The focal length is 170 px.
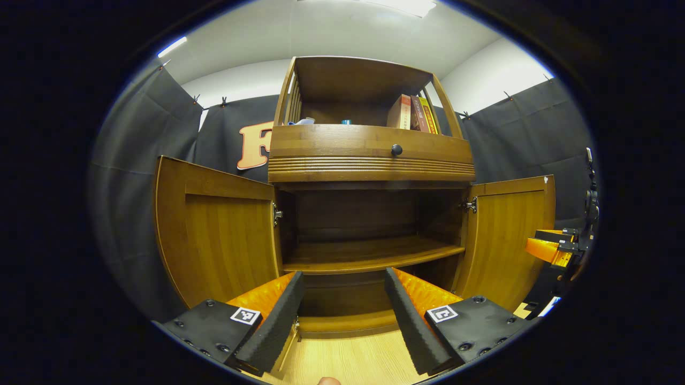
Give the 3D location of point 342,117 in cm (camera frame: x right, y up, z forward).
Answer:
(0.1, 44.4, 78.7)

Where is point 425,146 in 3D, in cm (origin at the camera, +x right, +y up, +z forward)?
(21.2, 14.0, 38.5)

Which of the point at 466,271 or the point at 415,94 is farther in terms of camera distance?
the point at 415,94

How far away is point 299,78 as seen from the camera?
579 millimetres

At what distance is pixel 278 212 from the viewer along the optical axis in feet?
1.166

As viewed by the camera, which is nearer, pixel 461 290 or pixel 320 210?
pixel 461 290

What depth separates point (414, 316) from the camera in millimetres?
64

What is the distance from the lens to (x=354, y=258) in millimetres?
455

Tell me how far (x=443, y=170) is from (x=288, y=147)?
1.262ft

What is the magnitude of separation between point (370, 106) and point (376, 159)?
2.028ft

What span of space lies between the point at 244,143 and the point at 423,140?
0.908 metres

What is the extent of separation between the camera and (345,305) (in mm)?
557

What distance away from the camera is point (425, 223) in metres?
0.660

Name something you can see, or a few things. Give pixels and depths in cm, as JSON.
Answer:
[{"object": "shoe cabinet", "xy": [369, 224], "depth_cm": 73.2}]

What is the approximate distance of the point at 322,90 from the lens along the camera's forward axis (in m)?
0.683

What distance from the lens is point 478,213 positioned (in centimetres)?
36.5

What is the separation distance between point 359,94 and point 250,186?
0.765m

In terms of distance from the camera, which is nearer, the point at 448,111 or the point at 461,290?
the point at 461,290
